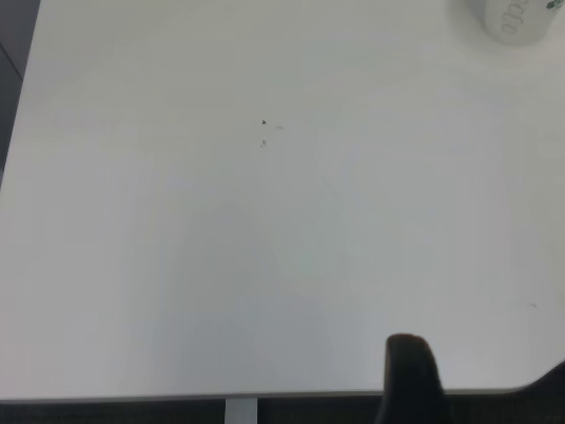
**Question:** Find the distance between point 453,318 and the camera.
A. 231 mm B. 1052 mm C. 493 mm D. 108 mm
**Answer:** C. 493 mm

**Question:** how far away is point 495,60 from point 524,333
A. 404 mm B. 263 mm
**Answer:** B. 263 mm

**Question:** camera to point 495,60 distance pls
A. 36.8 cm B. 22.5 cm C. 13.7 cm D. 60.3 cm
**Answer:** D. 60.3 cm

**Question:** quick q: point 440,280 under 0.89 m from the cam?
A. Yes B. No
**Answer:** A. Yes

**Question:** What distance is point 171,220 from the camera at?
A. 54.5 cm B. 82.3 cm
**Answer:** A. 54.5 cm

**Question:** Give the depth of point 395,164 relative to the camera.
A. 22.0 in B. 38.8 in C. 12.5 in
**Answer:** A. 22.0 in

